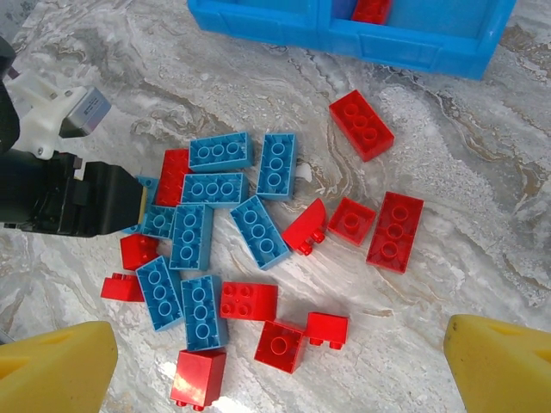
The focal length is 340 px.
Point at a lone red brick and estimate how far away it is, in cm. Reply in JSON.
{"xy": [362, 125], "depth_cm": 31.6}
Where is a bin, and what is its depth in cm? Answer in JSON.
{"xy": [405, 39], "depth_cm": 29.1}
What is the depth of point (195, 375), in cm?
27.8
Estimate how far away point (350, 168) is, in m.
0.328
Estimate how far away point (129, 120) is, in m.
0.414
